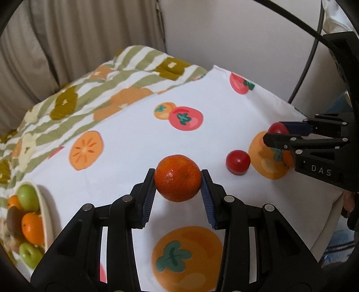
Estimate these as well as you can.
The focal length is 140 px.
<question>How much jaw opening does the orange mandarin at (x=177, y=178) require? Roughly is fine.</question>
<answer>4 centimeters wide.</answer>
<question>Camera distance of the orange mandarin at (x=177, y=178)? Roughly is fine.</question>
<answer>That's 9 centimeters.</answer>
